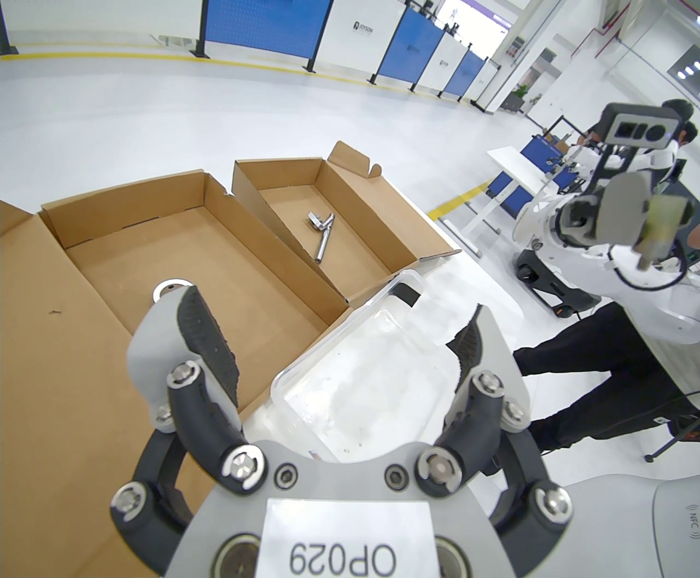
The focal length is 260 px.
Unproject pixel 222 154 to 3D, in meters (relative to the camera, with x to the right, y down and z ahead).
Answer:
(-0.698, -0.836, 1.520)

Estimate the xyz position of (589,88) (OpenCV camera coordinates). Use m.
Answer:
(5.045, -4.164, 4.703)

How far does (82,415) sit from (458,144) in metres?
4.704

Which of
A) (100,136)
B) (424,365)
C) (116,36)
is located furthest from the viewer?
(116,36)

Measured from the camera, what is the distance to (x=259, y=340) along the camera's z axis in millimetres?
348

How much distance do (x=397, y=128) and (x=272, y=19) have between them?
5.531ft

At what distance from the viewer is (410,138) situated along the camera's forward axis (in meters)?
3.114

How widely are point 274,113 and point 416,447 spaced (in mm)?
2580

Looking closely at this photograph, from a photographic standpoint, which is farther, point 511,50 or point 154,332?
point 511,50

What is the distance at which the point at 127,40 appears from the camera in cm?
169.8

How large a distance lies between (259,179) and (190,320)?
46.3 cm

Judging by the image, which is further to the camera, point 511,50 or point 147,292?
point 511,50

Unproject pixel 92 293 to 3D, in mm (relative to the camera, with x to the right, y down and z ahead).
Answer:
(-237, -2, 238)

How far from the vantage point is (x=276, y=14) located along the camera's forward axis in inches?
92.71

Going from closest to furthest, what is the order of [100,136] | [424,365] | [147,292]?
1. [147,292]
2. [424,365]
3. [100,136]

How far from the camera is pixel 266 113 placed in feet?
6.665

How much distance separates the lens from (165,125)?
1.430 metres

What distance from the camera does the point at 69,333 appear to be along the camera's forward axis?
0.711ft

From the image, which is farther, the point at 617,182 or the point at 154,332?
the point at 617,182

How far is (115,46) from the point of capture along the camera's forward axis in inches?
63.95

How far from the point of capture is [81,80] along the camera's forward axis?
132.7 centimetres

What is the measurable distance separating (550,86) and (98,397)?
797.7 centimetres

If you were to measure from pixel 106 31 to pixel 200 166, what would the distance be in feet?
4.596
